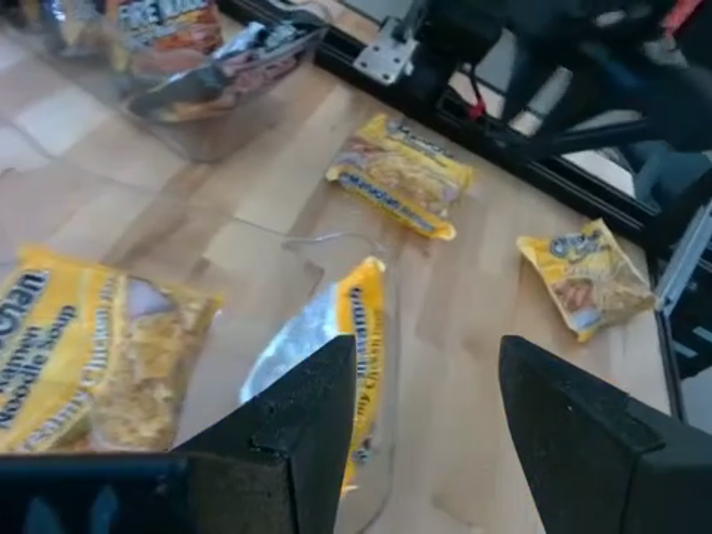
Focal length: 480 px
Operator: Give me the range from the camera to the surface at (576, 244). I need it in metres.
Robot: 0.500 m.
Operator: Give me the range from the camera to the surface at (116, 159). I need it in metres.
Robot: 0.393 m.
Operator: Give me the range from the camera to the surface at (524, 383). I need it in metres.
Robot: 0.088 m.
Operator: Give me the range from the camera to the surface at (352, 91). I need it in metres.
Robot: 0.573 m.
